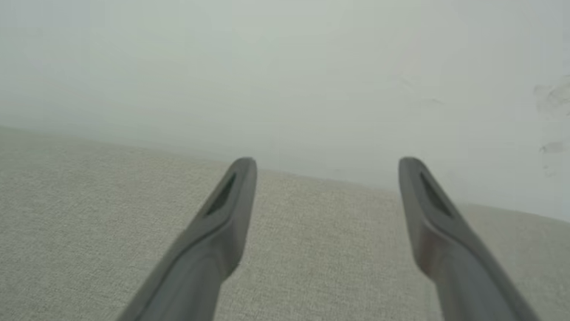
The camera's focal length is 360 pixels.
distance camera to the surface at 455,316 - 0.069 meters
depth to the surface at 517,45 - 0.492 meters
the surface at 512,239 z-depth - 0.372 meters
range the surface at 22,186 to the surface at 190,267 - 0.441 meters
